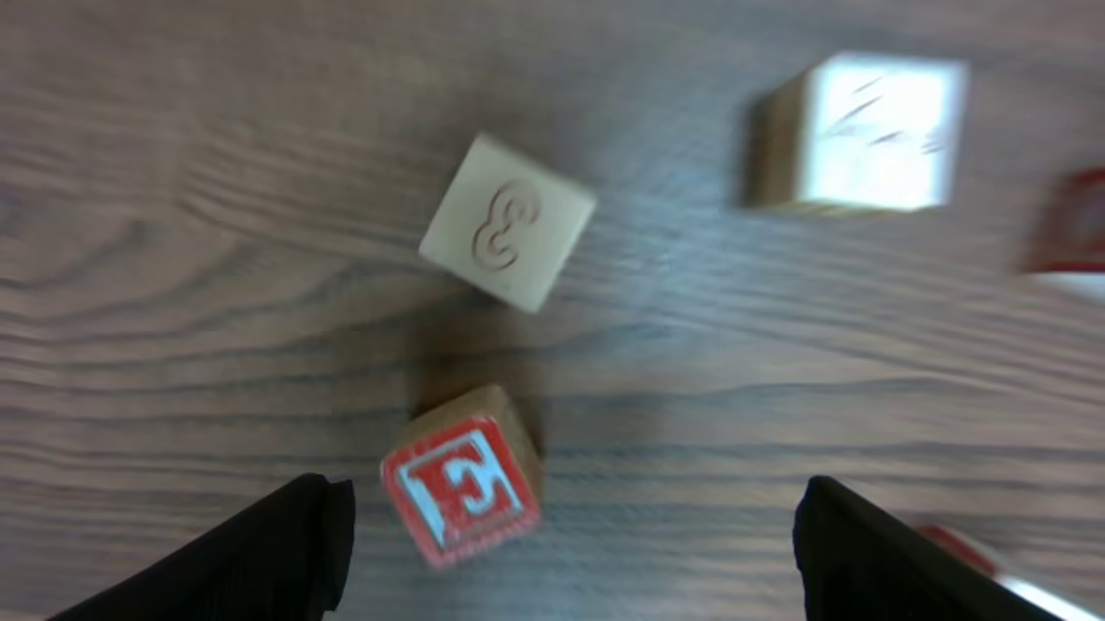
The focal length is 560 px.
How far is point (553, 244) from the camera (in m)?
0.126
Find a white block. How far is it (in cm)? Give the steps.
Location: (865, 114)
Edges: (858, 209), (870, 54)
Size in the image = sqrt((870 - 858)^2 + (209 - 54)^2) = 155 px
Real size ≈ 3.4 cm
Depth = focal length * real size / size in the image = 560 * 3.4 / 155 = 12.3 cm
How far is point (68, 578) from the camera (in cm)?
16.5
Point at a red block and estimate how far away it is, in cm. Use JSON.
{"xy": [461, 468], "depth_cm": 13.1}
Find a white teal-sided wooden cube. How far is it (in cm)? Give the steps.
Location: (511, 216)
Edges: (475, 286), (540, 164)
Size in the image = sqrt((540 - 475)^2 + (286 - 164)^2) = 138 px
Real size ≈ 3.1 cm
Depth = focal length * real size / size in the image = 560 * 3.1 / 138 = 12.6 cm
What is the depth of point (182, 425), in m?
0.161
